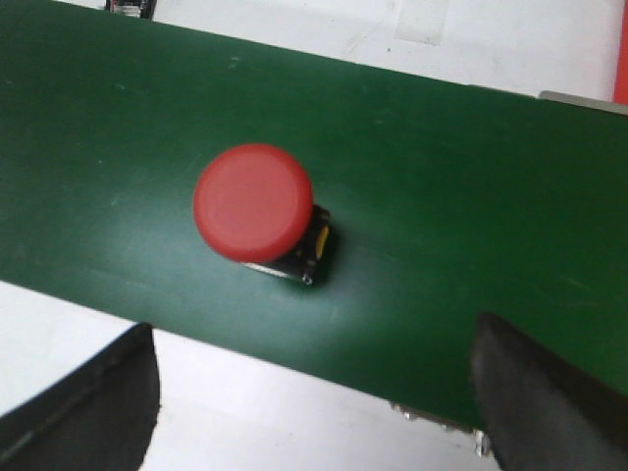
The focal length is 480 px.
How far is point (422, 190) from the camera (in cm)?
22.3
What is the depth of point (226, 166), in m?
0.16
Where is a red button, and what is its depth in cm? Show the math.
Position in the image: (253, 201)
Endpoints: (193, 203), (312, 203)
Apparent size = 312 − 193 = 119 px
Real size ≈ 3.9 cm
Distance from the camera = focal length × real size ÷ apparent size = 480 × 3.9 ÷ 119 = 15.7 cm
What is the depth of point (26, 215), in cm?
23.8
